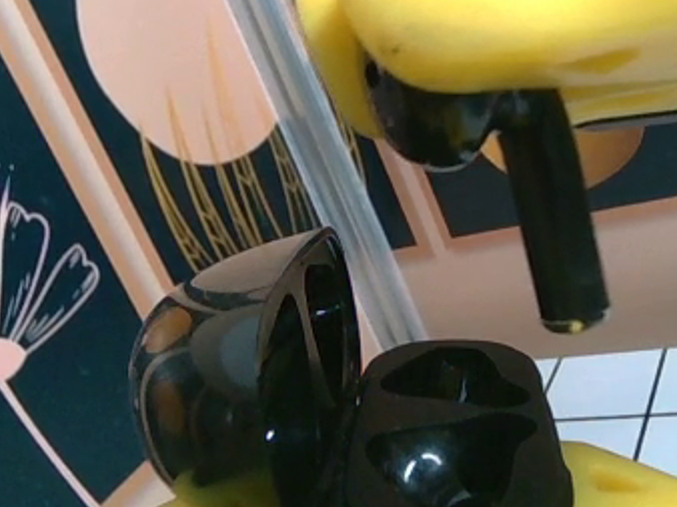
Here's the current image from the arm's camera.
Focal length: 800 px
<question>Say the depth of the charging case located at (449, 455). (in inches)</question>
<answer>3.3 in</answer>
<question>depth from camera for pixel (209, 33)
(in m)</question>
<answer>0.767 m</answer>
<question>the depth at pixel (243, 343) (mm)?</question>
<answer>74 mm</answer>
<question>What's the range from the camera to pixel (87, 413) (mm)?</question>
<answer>617 mm</answer>
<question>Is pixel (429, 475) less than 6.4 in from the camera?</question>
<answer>Yes</answer>
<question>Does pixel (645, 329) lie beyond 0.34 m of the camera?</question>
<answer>Yes</answer>
